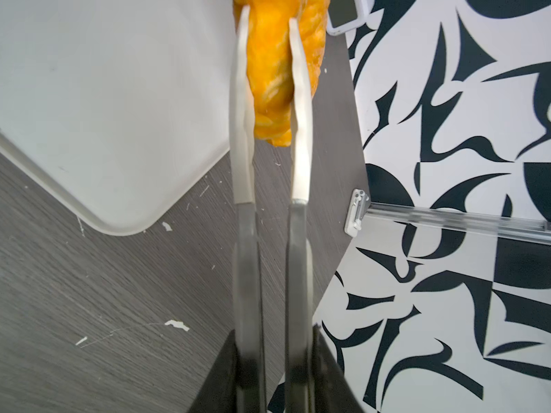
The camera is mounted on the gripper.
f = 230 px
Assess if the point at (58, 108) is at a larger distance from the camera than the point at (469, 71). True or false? false
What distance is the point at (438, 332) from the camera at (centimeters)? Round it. 47 cm
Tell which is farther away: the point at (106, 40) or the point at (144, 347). the point at (144, 347)
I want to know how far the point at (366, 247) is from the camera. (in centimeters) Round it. 68 cm
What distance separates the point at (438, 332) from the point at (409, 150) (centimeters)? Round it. 40 cm
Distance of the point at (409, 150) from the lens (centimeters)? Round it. 59 cm
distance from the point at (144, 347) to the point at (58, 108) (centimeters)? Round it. 22 cm
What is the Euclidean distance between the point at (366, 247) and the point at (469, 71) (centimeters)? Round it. 44 cm
